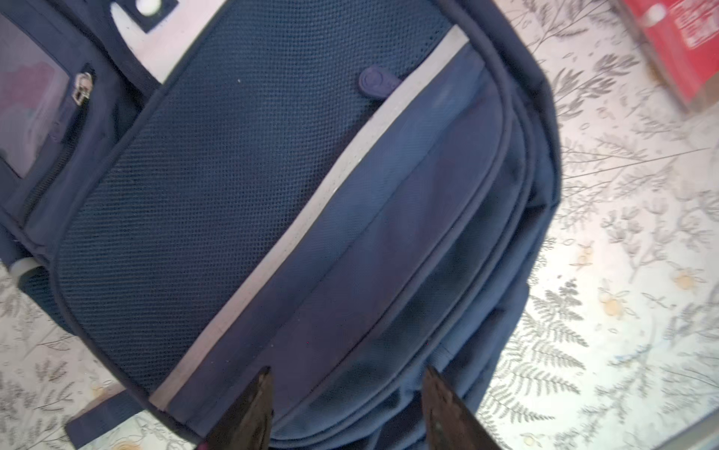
Input: teleop check: sideways distance from claw to the pocket zip, in millimetres?
Output: 180 left
Input: up/down in my cam frame to face the pocket zip
Output: up
Input: How far away does the pocket zip sit from the point where this was shot, in millimetres?
Output: 162
